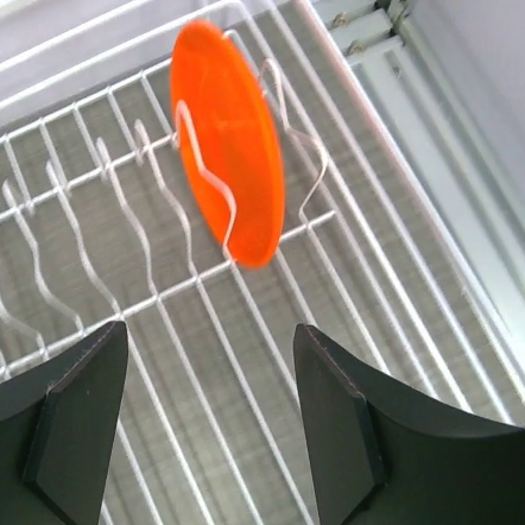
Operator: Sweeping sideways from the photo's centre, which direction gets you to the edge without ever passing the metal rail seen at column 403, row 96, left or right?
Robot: left
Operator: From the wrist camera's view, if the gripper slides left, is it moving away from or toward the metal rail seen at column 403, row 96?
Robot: away from
